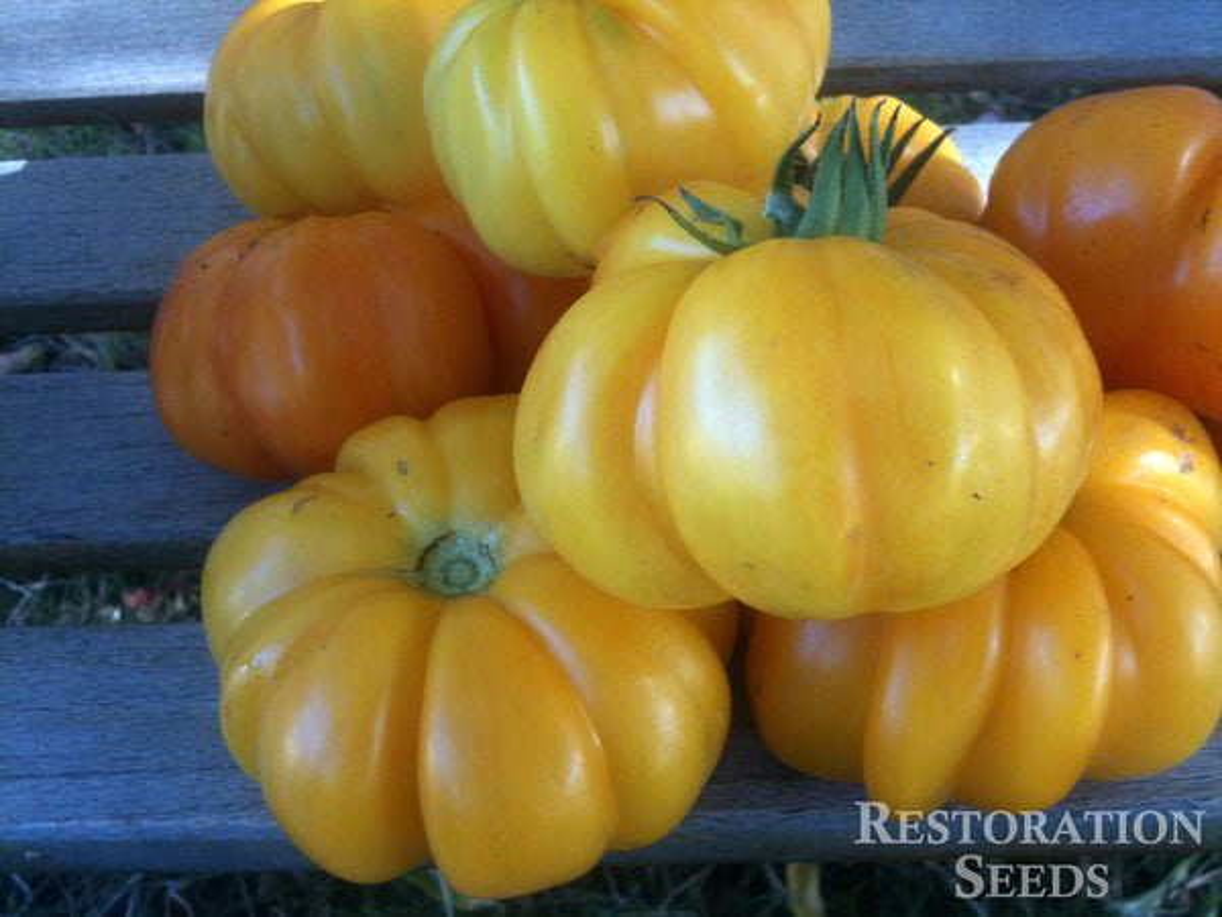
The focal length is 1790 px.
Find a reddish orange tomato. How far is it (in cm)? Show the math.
Position in the image: (337, 333)
Edges: (153, 378), (581, 280)
Apparent size = sqrt((581 - 153)^2 + (378 - 280)^2) = 439 px
Actual size ≈ 9.2 cm
Depth = focal length * actual size / apparent size = 1790 * 9.2 / 439 = 37.5 cm
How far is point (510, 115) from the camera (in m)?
0.325
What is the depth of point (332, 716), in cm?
29.9
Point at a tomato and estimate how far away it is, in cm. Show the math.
Position in the image: (809, 418)
Edges: (516, 447), (1098, 390)
Apparent size = sqrt((1098 - 516)^2 + (447 - 390)^2) = 585 px
Actual size ≈ 8.7 cm
Depth = focal length * actual size / apparent size = 1790 * 8.7 / 585 = 26.6 cm
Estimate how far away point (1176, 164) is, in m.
0.337
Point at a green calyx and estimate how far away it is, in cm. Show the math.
Position in the image: (823, 184)
Edges: (691, 235), (946, 137)
Apparent size = sqrt((946 - 691)^2 + (235 - 137)^2) = 273 px
Actual size ≈ 4.2 cm
Depth = focal length * actual size / apparent size = 1790 * 4.2 / 273 = 27.5 cm
